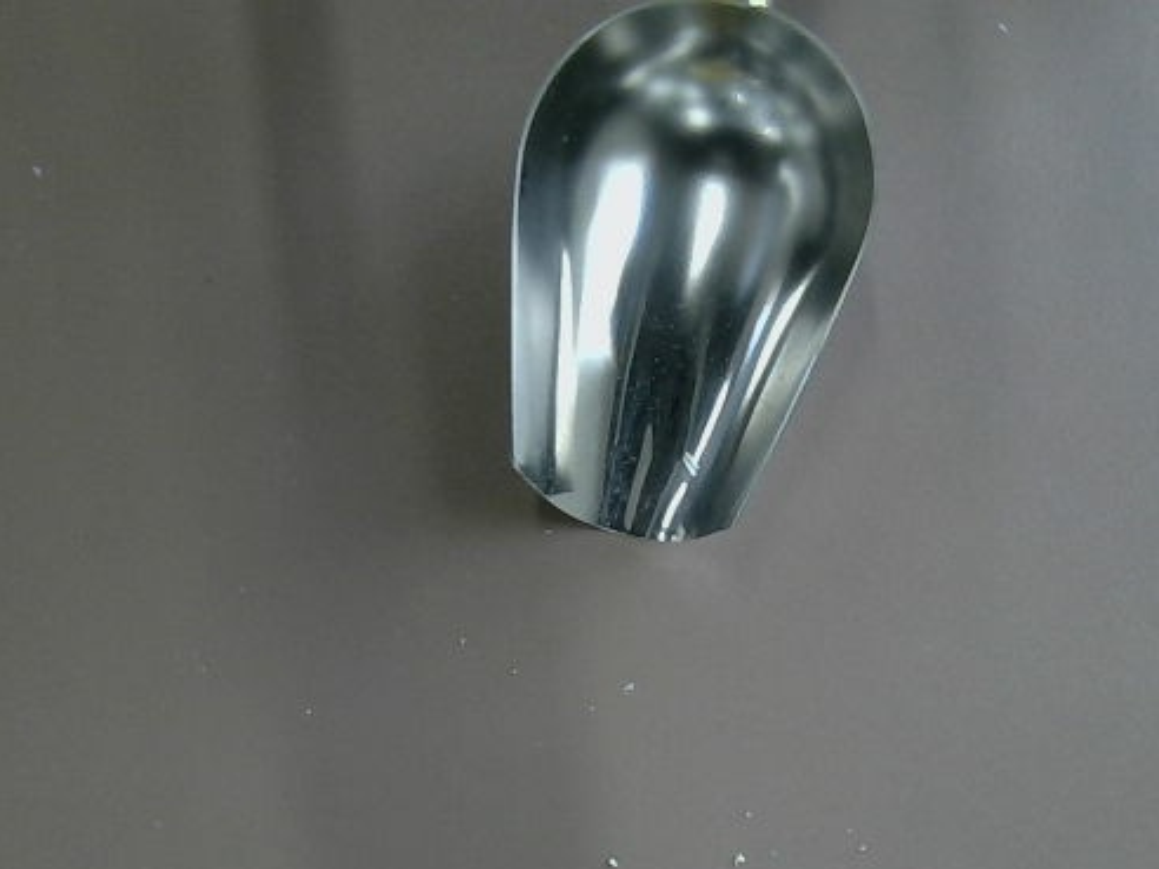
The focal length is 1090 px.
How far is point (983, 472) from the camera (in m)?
0.331
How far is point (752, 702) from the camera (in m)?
0.338
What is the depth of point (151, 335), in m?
0.345
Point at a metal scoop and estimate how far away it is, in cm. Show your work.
Location: (698, 154)
Opposite edges: (515, 255), (844, 285)
Span in the image = √((844 − 515)² + (285 − 255)²) = 330 px
True span ≈ 9.2 cm
Depth = focal length × true span / span in the image = 1090 × 9.2 / 330 = 30.4 cm
